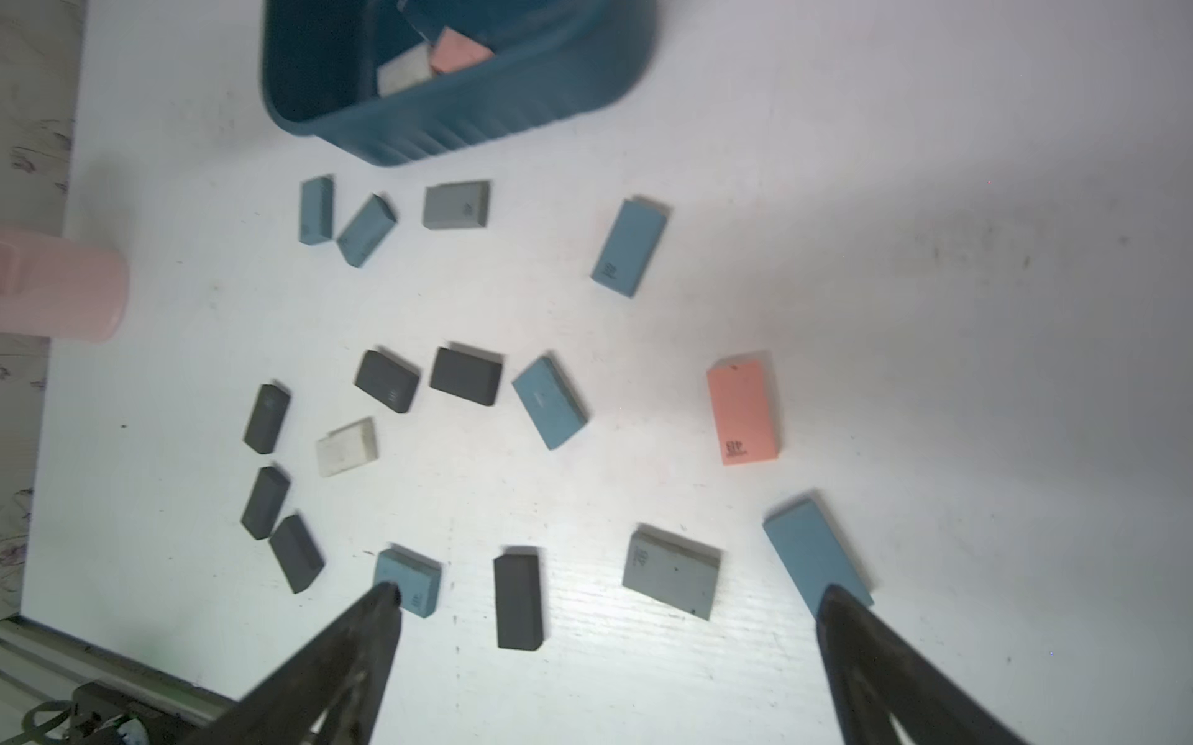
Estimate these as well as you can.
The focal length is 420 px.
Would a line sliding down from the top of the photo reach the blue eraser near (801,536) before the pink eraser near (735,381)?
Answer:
No
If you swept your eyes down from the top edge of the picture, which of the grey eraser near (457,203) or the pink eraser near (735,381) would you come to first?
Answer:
The grey eraser
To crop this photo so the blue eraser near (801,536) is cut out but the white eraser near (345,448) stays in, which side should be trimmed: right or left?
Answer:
Right
